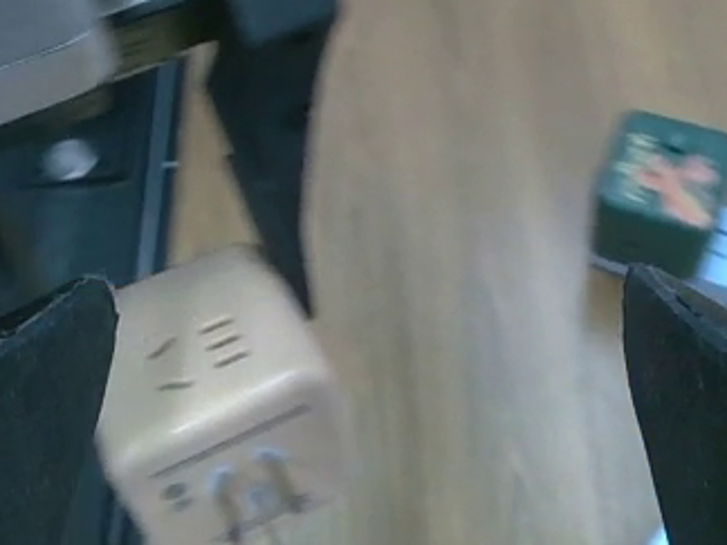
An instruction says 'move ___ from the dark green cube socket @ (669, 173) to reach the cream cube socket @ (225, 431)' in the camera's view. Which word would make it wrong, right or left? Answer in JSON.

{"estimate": "right"}

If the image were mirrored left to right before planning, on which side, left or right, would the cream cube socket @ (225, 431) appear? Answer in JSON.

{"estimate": "right"}

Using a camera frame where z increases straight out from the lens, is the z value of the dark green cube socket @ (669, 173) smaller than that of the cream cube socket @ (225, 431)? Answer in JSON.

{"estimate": "no"}

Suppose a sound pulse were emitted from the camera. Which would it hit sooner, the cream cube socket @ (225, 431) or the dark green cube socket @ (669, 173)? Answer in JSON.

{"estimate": "the cream cube socket"}

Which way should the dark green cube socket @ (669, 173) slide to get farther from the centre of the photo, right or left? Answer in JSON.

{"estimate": "right"}

